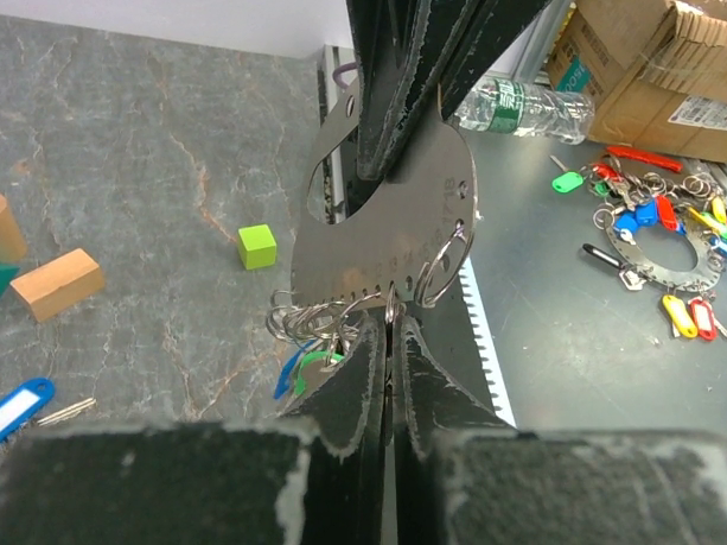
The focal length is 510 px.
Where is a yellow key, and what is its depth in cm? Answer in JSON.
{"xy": [673, 303], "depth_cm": 51.2}
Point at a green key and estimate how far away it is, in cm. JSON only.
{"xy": [568, 181], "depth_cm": 61.3}
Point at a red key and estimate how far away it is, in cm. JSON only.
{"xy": [667, 214], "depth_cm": 59.5}
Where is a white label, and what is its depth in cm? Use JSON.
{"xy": [705, 113], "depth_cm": 65.7}
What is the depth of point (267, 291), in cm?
41.9
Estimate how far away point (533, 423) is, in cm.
39.5
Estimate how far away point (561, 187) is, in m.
0.604
